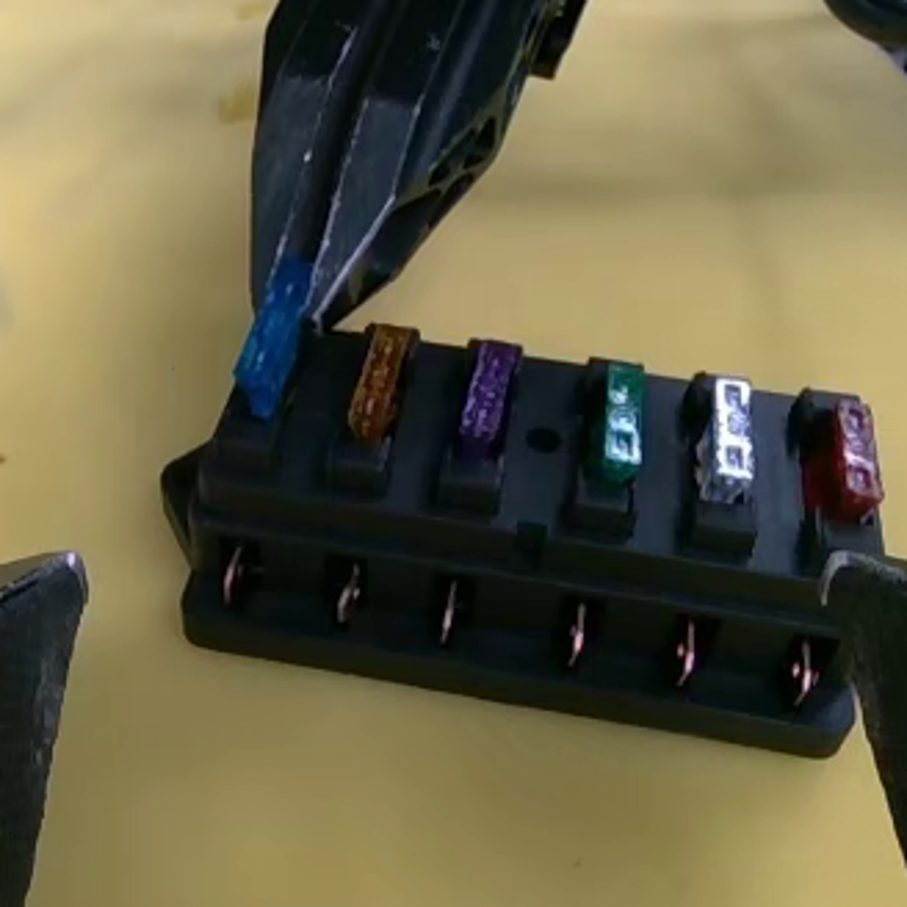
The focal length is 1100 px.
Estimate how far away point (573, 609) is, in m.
0.150
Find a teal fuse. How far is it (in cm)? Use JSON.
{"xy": [618, 432], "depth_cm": 14.8}
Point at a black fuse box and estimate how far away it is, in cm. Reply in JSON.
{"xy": [521, 579], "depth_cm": 14.8}
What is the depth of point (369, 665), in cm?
15.7
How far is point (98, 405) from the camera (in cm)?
18.9
